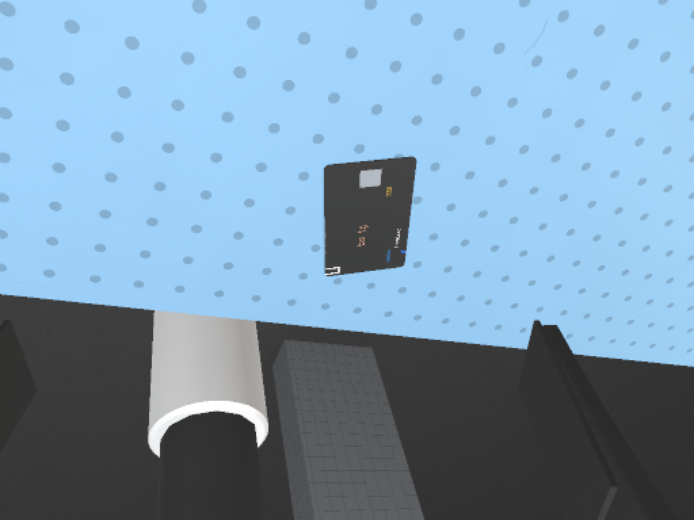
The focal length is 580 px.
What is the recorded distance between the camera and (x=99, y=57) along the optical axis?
0.26 metres

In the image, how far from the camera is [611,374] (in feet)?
7.25

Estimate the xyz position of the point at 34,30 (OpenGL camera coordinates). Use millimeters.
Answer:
(-133, 98, -249)

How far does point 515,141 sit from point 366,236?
0.10 metres

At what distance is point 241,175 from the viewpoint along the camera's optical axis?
1.044 feet

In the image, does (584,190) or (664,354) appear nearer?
(584,190)

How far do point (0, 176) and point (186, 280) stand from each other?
115mm

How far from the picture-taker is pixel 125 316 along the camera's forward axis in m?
1.50

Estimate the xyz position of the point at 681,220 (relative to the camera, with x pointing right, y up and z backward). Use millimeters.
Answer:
(240, 29, -418)

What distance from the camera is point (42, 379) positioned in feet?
5.23

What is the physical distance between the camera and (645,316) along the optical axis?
492 mm

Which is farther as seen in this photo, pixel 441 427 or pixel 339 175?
pixel 441 427

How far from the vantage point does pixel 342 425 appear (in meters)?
1.52

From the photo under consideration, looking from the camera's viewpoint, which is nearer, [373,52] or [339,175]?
[373,52]

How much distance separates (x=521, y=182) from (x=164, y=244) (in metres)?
0.22

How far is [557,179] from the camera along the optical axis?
368mm

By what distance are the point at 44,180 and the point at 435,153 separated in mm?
210
